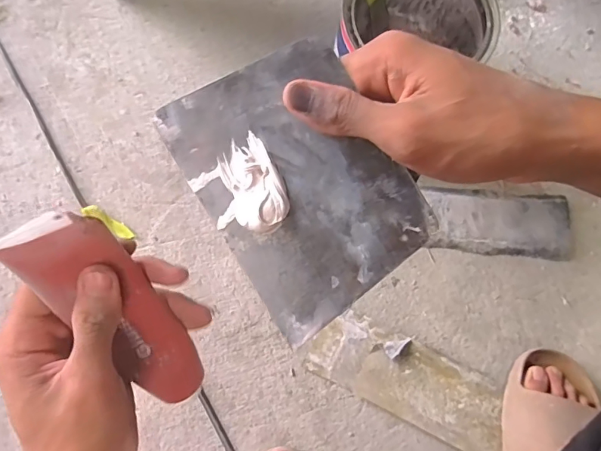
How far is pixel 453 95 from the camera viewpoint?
190 millimetres

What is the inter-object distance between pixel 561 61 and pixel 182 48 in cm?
57.4

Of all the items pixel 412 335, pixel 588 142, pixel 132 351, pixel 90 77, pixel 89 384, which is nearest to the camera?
pixel 588 142

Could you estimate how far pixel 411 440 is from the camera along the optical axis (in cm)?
57.3

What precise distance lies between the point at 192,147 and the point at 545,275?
1.832ft

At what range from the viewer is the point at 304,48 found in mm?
221

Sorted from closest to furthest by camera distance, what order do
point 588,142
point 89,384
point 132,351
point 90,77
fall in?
1. point 588,142
2. point 89,384
3. point 132,351
4. point 90,77

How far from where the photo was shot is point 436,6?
22.11 inches

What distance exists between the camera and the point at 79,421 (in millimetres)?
216

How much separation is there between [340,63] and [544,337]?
54.3 centimetres

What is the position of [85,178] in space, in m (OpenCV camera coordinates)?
(-0.298, -0.065, 0.631)

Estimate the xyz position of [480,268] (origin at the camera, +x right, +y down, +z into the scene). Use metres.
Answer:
(0.245, 0.058, 0.621)

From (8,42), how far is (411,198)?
2.331ft

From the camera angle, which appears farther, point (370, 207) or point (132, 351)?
point (132, 351)

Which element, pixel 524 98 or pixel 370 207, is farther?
pixel 370 207

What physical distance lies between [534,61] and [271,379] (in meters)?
0.61

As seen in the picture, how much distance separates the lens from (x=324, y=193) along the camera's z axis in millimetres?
227

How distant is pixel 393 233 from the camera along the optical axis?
22.3 cm

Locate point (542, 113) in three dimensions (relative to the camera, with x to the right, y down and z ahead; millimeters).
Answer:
(99, -46, 187)

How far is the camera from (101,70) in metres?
0.67

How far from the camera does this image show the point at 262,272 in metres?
0.24

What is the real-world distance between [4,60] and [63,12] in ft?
0.37

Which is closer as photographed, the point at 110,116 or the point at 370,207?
the point at 370,207
